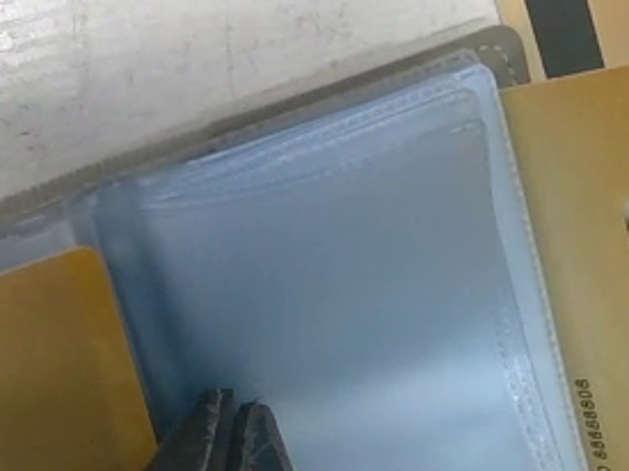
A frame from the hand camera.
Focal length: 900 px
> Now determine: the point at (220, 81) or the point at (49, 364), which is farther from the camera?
point at (220, 81)
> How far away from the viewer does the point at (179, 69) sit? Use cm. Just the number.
14.5
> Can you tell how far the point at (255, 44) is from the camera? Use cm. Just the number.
14.9
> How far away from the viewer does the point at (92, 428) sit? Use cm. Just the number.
12.6
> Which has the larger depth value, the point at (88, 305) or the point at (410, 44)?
point at (410, 44)
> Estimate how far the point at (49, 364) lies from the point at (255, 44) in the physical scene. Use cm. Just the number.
6.2
